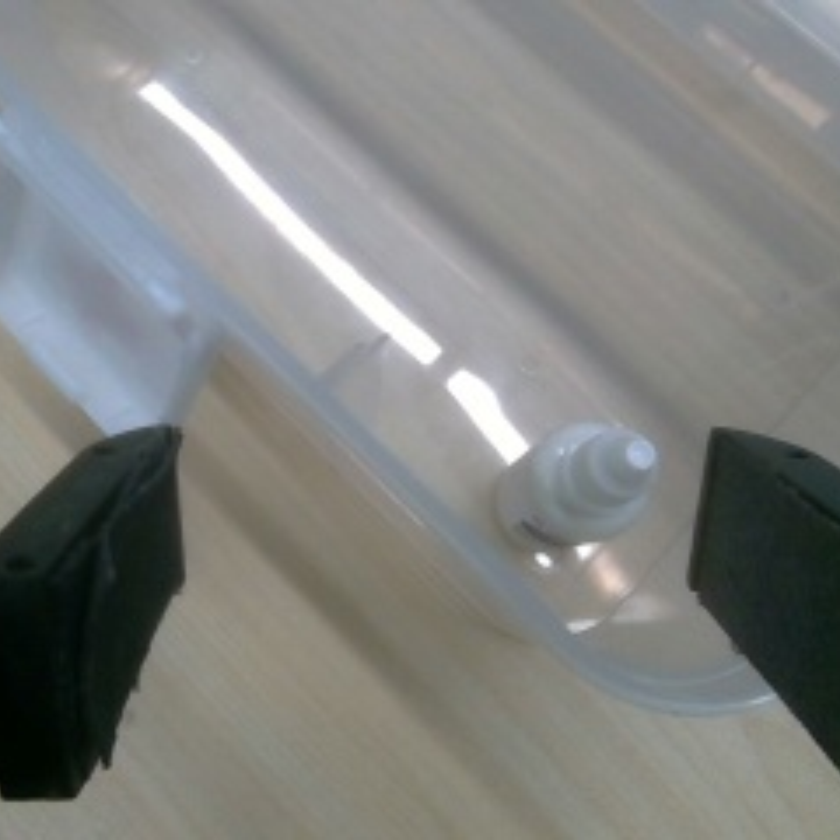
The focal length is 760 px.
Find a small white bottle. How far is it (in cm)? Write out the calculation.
Location: (575, 484)
Opposite edges: (565, 427), (589, 540)
Size in pixels = sqrt((589 - 565)^2 + (540 - 427)^2) = 116 px
Actual size ≈ 2.9 cm
Depth = focal length * actual size / size in pixels = 760 * 2.9 / 116 = 19.0 cm
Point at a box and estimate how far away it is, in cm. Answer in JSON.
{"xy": [670, 218], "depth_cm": 26.1}
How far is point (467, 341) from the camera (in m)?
0.251
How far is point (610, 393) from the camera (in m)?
0.248
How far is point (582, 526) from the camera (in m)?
0.187
